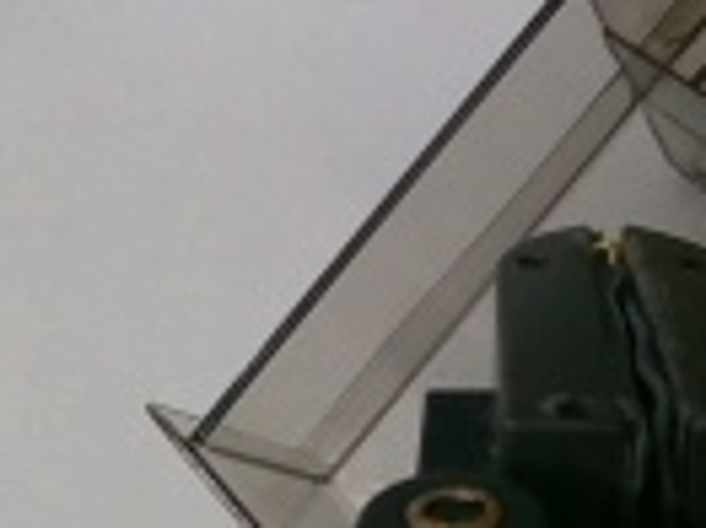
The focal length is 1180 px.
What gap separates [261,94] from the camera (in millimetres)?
227

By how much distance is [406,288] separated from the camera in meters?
0.135

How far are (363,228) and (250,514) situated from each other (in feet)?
0.106

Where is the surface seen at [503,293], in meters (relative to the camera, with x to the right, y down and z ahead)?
(0.013, 0.002, 0.095)

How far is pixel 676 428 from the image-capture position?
0.074 meters

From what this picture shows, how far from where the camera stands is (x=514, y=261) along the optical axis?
108 millimetres

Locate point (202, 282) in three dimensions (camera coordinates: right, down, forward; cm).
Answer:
(-2.7, 0.3, 21.7)

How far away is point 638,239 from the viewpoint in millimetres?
106

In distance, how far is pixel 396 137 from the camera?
209mm

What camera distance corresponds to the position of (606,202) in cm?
18.5

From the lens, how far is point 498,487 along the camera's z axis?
0.072 m

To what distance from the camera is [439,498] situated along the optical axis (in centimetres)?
7.2

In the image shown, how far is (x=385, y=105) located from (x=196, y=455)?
10.0 centimetres

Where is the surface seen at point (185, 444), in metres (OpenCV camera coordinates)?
(-0.017, 0.019, 0.129)

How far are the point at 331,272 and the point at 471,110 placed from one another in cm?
2.3
